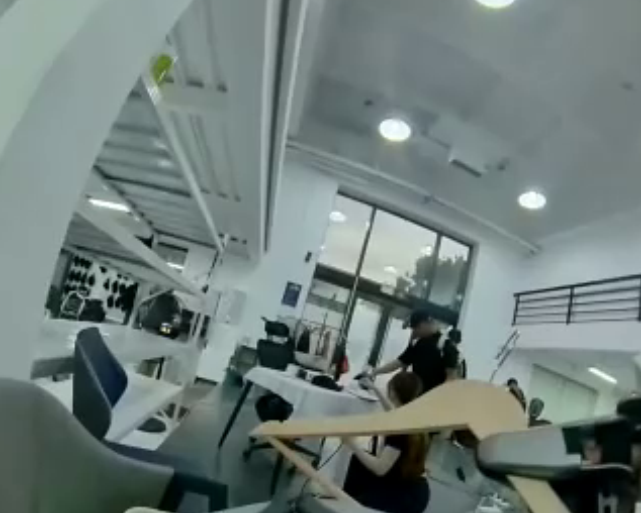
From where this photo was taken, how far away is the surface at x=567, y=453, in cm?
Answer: 12.9 cm
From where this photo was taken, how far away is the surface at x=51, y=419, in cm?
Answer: 31.0 cm
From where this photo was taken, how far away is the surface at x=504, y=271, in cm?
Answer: 673.9 cm
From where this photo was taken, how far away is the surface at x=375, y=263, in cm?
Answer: 627.4 cm
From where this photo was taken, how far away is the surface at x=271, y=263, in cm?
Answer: 566.0 cm
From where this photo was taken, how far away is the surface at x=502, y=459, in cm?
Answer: 15.6 cm
